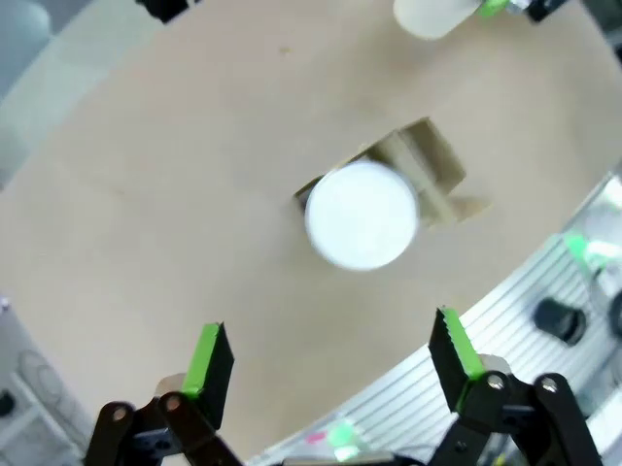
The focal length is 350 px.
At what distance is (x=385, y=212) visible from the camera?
0.916 feet

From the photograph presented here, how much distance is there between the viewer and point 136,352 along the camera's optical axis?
46.6 centimetres

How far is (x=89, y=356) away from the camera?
1.530 ft

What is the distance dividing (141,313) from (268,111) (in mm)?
336

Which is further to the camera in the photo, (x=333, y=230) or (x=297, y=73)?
(x=297, y=73)

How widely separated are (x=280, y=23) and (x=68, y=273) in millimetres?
491

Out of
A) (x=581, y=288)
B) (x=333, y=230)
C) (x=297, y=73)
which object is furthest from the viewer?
(x=581, y=288)

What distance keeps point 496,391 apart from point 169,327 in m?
0.465

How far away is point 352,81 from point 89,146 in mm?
394

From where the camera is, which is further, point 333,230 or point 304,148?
point 304,148

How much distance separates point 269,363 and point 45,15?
2.198m

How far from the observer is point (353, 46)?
1.443 feet

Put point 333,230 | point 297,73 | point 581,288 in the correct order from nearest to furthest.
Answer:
point 333,230 → point 297,73 → point 581,288

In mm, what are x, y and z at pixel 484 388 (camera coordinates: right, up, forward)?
(49, -43, 85)

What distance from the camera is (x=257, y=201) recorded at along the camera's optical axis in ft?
1.489

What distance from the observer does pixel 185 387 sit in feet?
0.323

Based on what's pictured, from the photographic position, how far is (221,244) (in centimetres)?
45.7

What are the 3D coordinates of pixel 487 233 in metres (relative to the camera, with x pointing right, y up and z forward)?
(0.254, 0.007, 0.464)

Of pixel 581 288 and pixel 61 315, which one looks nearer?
pixel 61 315

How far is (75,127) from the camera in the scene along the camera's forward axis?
0.439m

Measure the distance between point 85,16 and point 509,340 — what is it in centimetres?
218.3

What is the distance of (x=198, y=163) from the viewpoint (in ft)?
1.473

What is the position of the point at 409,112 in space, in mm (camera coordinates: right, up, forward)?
(135, 172, 448)
